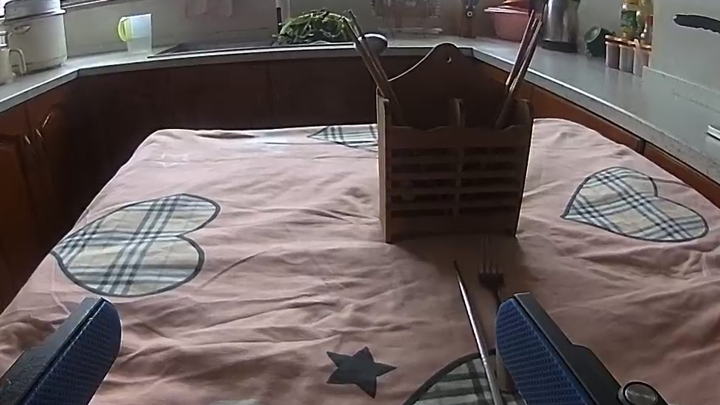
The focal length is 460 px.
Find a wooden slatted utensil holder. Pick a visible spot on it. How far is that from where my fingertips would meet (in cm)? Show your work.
Where the fingertips would meet: at (302, 285), depth ≈ 13.1 cm
Wooden slatted utensil holder: at (452, 172), depth ≈ 41.5 cm
Forward = object depth − fingertip depth = 41.5 − 13.1 = 28.4 cm
Right of the fingertips ≈ 13.9 cm
Down from the fingertips ≈ -2.8 cm
Straight-line distance = √(forward² + right² + down²) = √(28.4² + 13.9² + (-2.8)²) = 31.7 cm
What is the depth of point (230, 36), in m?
1.981
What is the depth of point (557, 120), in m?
0.768
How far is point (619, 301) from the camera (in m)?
0.304
